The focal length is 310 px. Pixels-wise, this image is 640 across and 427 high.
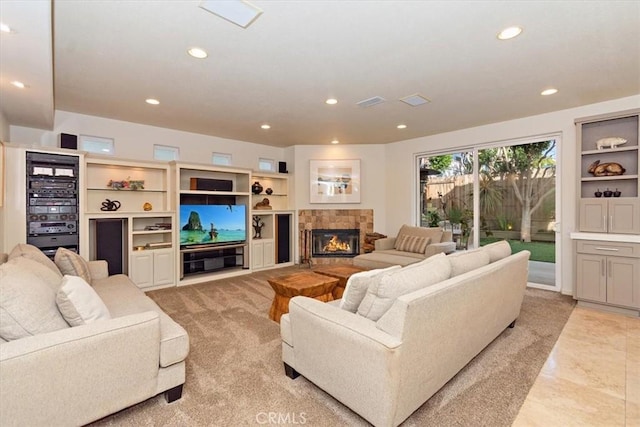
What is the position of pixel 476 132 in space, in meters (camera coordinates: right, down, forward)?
(2.63, -1.36, 5.15)

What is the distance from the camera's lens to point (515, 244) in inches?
193

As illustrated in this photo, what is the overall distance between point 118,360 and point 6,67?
2.48 meters

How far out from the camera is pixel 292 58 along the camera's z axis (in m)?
2.74

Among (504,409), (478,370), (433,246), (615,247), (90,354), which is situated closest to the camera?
(90,354)

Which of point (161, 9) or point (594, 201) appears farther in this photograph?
point (594, 201)

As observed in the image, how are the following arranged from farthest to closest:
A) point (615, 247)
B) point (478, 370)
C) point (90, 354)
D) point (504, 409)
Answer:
point (615, 247), point (478, 370), point (504, 409), point (90, 354)

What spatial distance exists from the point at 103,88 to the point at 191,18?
195 cm

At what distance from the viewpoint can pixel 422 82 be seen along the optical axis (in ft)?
10.8

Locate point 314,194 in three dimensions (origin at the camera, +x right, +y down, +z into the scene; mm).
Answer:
(-115, -399, 6434)

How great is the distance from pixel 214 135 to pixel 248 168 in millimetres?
898

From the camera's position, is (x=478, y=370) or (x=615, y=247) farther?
(x=615, y=247)

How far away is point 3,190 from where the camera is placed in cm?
350

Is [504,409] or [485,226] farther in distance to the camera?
[485,226]

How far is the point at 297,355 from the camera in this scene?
208cm

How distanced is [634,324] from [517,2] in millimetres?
3453

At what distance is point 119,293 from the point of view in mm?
2764

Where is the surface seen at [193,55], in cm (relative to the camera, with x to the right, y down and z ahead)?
(-111, -139, 269)

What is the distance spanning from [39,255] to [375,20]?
3.31 m

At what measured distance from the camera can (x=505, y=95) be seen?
3672 mm

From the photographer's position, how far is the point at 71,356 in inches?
60.1

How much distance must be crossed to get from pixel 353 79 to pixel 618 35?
2.14 meters

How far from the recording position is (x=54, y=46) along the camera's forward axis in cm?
250
